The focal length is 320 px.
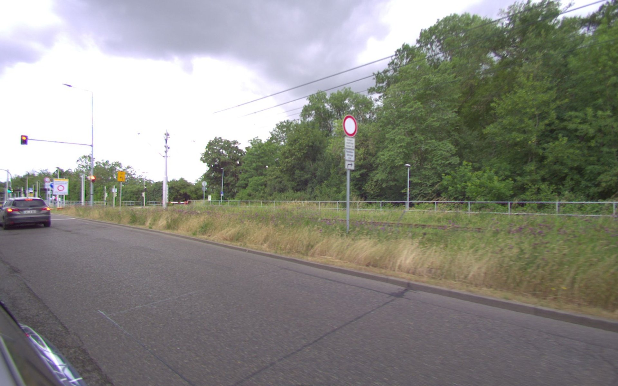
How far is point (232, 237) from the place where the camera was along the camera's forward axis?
10.1 m

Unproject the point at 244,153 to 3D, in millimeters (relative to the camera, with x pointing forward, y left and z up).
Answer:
(52955, 9913, 6172)

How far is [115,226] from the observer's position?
1633cm

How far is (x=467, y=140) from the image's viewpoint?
89.8 ft

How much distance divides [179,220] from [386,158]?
56.1 feet

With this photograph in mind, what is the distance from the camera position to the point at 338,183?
35.4 m

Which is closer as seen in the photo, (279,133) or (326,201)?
(326,201)

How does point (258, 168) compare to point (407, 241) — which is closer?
point (407, 241)

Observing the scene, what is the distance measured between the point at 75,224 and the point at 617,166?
99.8 feet

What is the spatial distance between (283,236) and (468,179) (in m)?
18.7

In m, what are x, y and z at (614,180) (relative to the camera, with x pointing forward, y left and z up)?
(17.89, -17.30, 0.60)

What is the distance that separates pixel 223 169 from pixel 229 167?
100 centimetres

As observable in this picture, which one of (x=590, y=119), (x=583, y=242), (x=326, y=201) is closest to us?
(x=583, y=242)

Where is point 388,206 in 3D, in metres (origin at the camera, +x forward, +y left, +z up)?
(28.81, -7.53, -1.26)

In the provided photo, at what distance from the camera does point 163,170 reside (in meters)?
30.7

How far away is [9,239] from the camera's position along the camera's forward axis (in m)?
11.7

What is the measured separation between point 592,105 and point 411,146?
11333mm

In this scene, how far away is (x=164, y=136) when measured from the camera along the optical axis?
101 ft

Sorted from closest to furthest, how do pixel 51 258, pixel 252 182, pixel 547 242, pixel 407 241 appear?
pixel 547 242 → pixel 407 241 → pixel 51 258 → pixel 252 182

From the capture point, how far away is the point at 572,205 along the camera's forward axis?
59.8 feet

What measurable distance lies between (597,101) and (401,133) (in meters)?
11.8

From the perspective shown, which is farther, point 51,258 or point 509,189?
point 509,189

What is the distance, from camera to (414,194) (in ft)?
87.7
